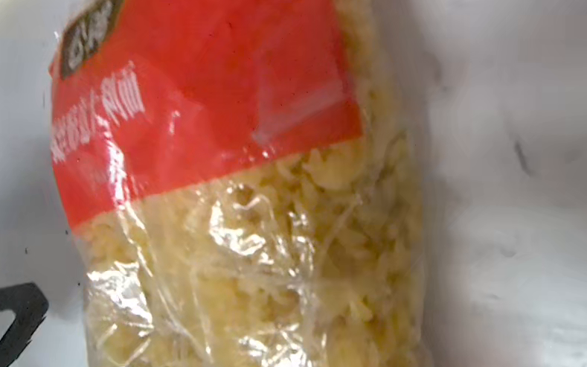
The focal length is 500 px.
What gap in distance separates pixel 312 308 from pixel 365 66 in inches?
2.12

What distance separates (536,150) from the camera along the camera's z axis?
110mm

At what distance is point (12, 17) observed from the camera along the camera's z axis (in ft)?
1.129

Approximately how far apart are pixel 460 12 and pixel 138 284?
11.9 centimetres

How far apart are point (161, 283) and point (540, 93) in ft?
0.365

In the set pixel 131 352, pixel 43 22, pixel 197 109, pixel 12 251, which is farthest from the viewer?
pixel 12 251

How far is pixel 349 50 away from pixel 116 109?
0.243 ft

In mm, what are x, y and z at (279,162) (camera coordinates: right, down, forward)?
(-3, -5, 116)

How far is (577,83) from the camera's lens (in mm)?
101

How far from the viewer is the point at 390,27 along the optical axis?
0.133m

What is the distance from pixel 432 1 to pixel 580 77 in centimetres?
4.1

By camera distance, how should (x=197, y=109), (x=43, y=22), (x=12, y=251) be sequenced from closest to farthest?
(x=197, y=109)
(x=43, y=22)
(x=12, y=251)

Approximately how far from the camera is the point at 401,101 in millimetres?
134

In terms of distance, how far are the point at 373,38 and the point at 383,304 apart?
2.32 inches

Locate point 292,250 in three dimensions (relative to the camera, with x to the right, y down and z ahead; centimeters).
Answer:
(0.1, 1.4, 11.9)

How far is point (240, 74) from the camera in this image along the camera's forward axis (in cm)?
12.0

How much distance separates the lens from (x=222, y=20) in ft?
0.400

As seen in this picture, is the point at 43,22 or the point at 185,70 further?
the point at 43,22

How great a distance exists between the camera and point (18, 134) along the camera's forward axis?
360 mm

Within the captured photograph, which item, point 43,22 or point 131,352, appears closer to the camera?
point 131,352

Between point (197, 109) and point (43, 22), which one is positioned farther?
point (43, 22)

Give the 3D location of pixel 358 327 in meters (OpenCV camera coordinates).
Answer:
(0.016, 0.030, 0.117)

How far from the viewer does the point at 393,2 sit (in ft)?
0.429
